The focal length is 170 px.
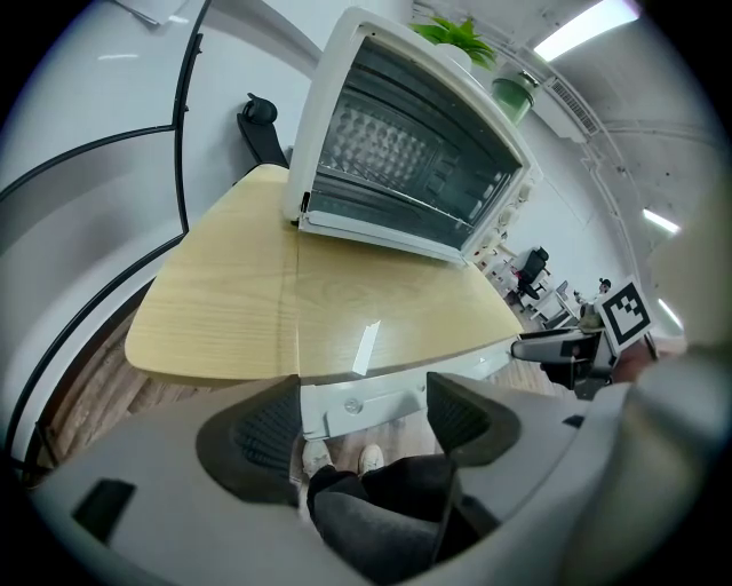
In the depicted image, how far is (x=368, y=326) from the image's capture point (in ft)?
0.541

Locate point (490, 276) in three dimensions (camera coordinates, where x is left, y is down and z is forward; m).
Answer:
(-2.294, -0.235, 2.734)

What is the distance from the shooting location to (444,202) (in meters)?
0.378

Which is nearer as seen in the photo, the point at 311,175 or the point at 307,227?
the point at 311,175

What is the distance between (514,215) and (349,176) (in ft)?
1.055

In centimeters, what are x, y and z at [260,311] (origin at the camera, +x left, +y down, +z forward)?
(8.8, 1.9, 13.2)

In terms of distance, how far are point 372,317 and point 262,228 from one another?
0.613 feet

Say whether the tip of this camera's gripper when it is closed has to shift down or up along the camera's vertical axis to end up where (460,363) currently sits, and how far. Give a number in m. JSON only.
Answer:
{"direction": "down", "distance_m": 0.033}

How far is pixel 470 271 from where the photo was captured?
38.3cm

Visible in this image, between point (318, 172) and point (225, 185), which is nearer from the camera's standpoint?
point (318, 172)

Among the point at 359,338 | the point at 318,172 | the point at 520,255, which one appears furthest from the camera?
the point at 520,255

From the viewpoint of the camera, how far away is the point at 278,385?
0.226 ft

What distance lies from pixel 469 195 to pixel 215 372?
47.4 centimetres

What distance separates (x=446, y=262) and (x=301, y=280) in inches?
12.05

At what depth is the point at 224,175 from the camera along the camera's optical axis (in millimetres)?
783

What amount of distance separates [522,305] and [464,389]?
4006 millimetres

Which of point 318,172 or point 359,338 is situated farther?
point 318,172

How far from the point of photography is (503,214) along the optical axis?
0.876 ft

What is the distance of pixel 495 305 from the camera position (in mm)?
318

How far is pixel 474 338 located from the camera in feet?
0.706

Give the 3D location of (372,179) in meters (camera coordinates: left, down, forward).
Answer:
(-0.021, -0.292, 0.410)

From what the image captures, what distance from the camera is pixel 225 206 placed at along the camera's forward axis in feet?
0.693

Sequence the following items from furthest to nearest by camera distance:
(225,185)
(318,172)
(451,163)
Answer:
1. (225,185)
2. (451,163)
3. (318,172)

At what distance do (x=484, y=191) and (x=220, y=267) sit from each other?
445 mm

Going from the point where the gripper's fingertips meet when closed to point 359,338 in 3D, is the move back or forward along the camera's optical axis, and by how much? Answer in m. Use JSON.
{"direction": "forward", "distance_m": 0.043}

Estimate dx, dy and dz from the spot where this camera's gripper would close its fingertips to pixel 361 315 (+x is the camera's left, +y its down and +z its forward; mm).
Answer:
(11, -27, 61)

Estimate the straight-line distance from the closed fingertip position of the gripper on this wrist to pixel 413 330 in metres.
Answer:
0.087
